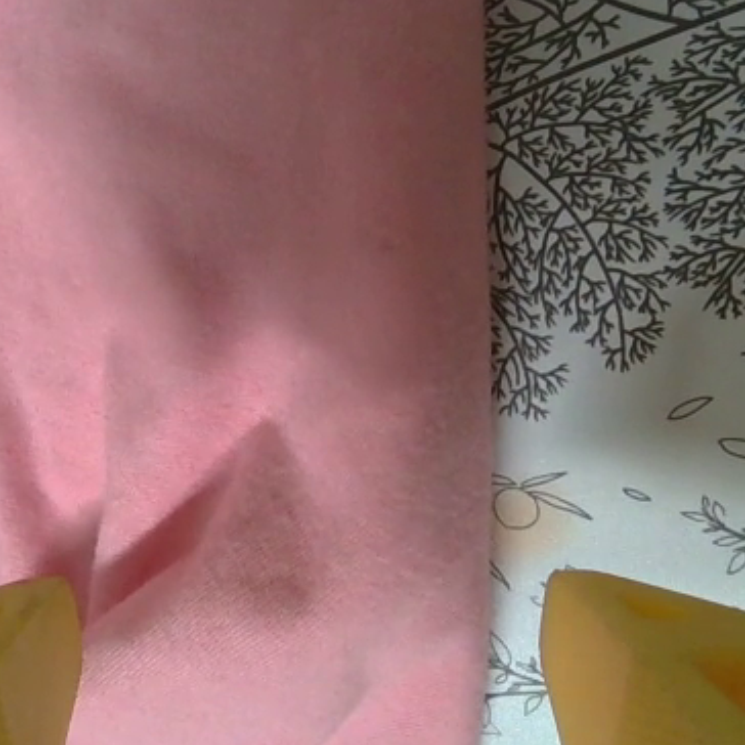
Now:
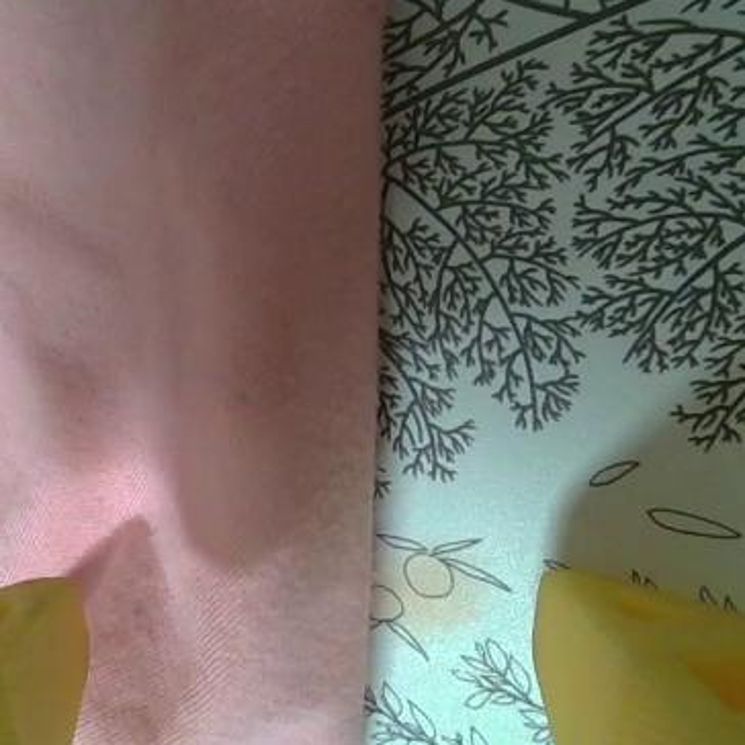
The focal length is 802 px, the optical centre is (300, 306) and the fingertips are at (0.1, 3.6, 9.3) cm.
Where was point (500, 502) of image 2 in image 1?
[587, 437]
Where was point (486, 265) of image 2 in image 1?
[587, 227]
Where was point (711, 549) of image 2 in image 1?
out of view
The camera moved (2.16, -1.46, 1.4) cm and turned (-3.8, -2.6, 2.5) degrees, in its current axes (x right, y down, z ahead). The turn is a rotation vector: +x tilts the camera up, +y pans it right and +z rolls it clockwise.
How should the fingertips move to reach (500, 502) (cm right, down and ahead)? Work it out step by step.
In image 1: (587, 437)
Lens distortion: small
Corrected for the turn = (587, 437) rotated by (3.8, 2.6, -2.5) degrees = (631, 371)
Parallax in x = 631 - 500 = 131 px
Pixels from centre = 631 - 300 = 331 px
Depth = (focal length × move right - pixels from centre × move ahead) / parallax = (802 × 2.16 - 331 × 1.4) / 131 = (1732.32 - 463.4) / 131 = 1268.92 / 131 = 9.7 cm
Right of the camera = (x - centre x) × depth / focal length = (500 - 300) × 9.7 / 802 = 2.4 cm
Down from the camera = (y - centre y) × depth / focal length = (502 - 306) × 9.7 / 802 = 2.4 cm
From the fingertips = (right, down, depth) - fingertips = (2.4, 2.4, 9.7) - (0.1, 3.6, 9.3) = (2.3, -1.2, 0.4) cm
Would the fingertips close on that exact spot? maybe
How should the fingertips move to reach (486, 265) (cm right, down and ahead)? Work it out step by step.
In image 1: (587, 227)
Lens distortion: small
Corrected for the turn = (587, 227) rotated by (3.8, 2.6, -2.5) degrees = (627, 157)
Parallax in x = 627 - 486 = 141 px
Pixels from centre = 627 - 300 = 327 px
Depth = (focal length × move right - pixels from centre × move ahead) / parallax = (802 × 2.16 - 327 × 1.4) / 141 = (1732.32 - 457.8) / 141 = 1274.52 / 141 = 9.0 cm
Right of the camera = (x - centre x) × depth / focal length = (486 - 300) × 9.0 / 802 = 2.1 cm
Down from the camera = (y - centre y) × depth / focal length = (265 - 306) × 9.0 / 802 = -0.5 cm
From the fingertips = (right, down, depth) - fingertips = (2.1, -0.5, 9.0) - (0.1, 3.6, 9.3) = (2.0, -4.1, -0.3) cm
Would the fingertips close on that exact spot? no
